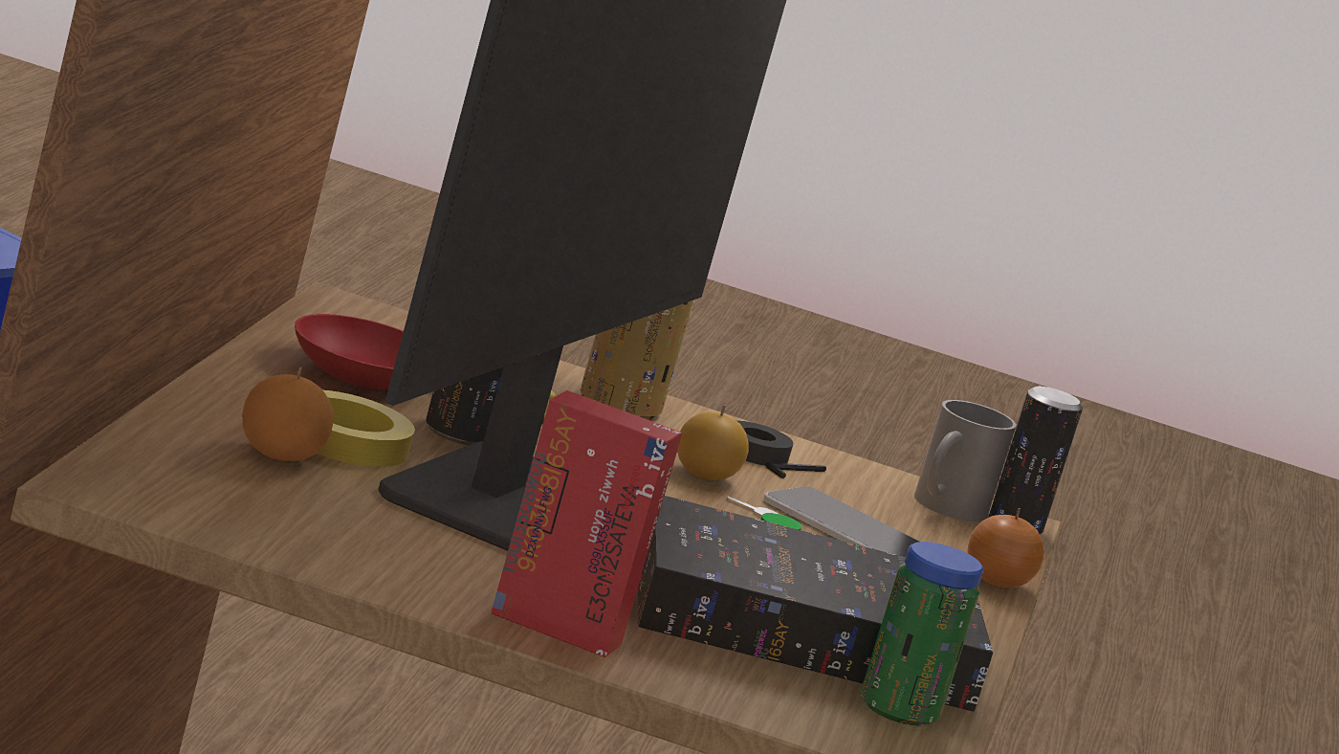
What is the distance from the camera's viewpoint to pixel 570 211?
2.89m

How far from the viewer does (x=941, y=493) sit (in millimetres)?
3312

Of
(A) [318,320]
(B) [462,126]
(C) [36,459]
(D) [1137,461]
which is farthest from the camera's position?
(D) [1137,461]

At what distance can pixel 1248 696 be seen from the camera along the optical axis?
19.870 ft

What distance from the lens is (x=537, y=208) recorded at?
2.82 m

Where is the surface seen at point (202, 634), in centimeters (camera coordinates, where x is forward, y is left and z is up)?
(358.9, 46.9, -25.9)

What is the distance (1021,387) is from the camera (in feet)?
24.95

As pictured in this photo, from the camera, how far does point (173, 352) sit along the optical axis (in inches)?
123.57

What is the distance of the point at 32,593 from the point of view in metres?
2.94

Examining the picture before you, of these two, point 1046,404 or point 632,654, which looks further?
point 1046,404

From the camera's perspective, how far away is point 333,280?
694.6 centimetres

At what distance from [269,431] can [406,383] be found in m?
0.26

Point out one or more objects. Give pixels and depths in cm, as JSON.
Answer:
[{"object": "phone", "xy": [838, 520], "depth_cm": 319.6}, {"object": "monitor", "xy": [570, 212], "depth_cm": 288.7}]

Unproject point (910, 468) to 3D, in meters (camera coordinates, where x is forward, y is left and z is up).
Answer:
(6.800, -0.459, -0.174)

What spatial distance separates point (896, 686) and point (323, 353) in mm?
688

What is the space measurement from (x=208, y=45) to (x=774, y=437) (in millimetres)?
710

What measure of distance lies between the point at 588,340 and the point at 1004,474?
3.75 m
